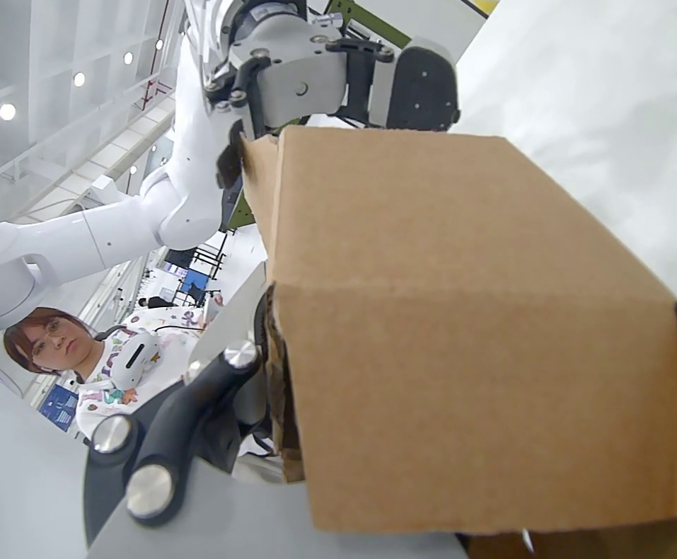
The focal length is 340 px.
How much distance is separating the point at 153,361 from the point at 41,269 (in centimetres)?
55.2

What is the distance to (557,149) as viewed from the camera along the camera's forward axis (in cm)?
28.4

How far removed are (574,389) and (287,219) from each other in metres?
0.062

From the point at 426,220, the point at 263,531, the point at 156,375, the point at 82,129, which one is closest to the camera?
the point at 263,531

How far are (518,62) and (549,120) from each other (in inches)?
4.40

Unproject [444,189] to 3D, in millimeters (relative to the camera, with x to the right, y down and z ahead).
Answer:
(28, -24, 91)

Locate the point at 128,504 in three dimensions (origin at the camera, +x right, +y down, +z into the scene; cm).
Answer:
(-3.5, 3.8, 5.3)

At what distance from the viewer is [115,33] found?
469.7cm

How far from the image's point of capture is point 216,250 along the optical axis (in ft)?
18.475

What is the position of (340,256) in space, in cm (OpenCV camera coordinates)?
(0.0, -0.4, 6.5)

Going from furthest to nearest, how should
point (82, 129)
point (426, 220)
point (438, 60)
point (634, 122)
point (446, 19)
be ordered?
point (82, 129), point (446, 19), point (634, 122), point (438, 60), point (426, 220)

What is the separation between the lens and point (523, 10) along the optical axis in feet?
1.249

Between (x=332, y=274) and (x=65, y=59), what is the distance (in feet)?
21.200

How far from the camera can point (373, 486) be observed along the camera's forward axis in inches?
2.25

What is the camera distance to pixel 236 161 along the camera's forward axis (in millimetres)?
166

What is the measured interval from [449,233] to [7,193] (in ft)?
20.845

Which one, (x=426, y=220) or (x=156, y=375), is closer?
(x=426, y=220)

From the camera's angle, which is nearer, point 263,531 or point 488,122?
point 263,531

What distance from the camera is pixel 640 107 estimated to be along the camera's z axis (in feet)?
0.754

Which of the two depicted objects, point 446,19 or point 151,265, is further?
point 151,265

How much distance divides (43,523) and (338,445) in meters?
0.416

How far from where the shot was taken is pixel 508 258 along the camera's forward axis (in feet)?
0.234

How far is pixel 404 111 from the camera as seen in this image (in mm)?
192
